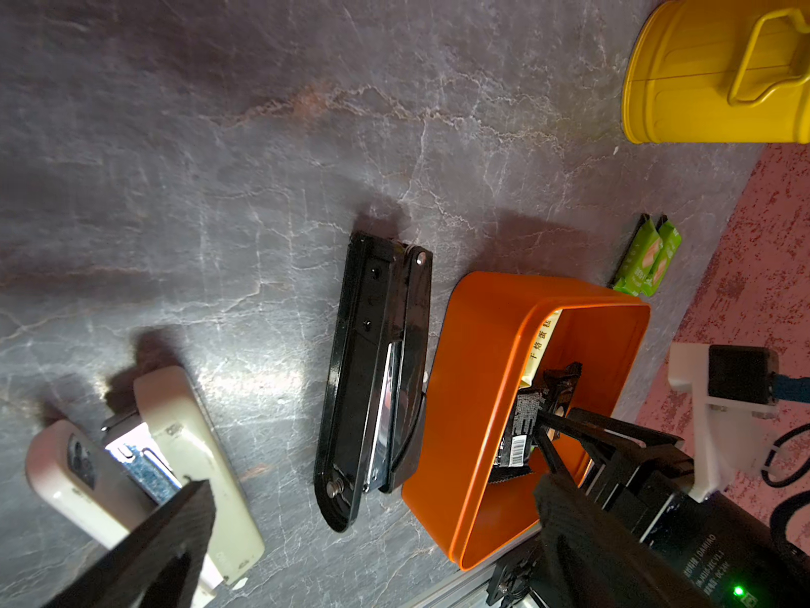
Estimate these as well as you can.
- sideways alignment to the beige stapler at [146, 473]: Left: 3.3 inches
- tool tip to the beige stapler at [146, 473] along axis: 0.9 inches
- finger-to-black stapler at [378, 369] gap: 3.0 inches
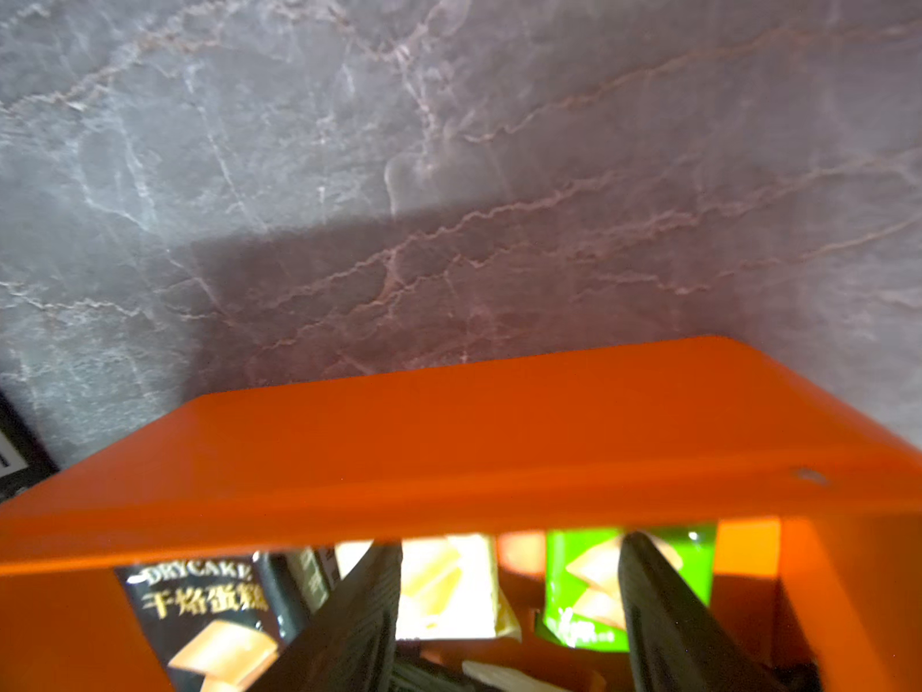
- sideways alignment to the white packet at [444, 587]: Left: 0.7 inches
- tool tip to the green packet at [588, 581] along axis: 0.3 inches
